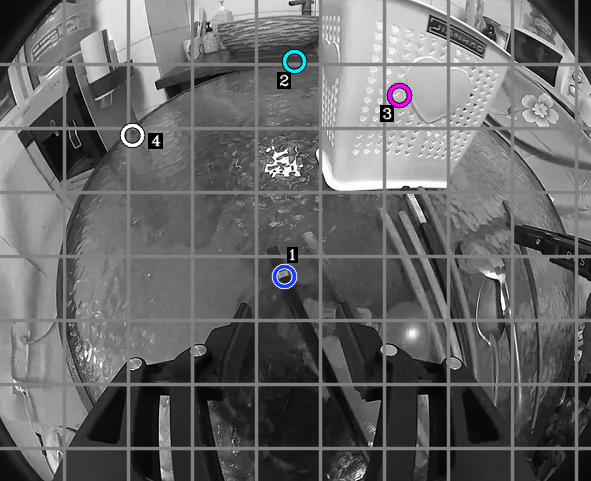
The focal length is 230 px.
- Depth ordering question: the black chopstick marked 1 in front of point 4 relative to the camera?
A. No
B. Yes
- B. Yes
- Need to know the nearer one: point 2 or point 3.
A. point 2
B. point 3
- B. point 3
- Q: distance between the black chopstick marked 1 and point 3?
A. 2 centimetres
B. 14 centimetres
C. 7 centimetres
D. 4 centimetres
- B. 14 centimetres
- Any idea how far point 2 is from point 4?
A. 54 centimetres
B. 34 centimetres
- A. 54 centimetres
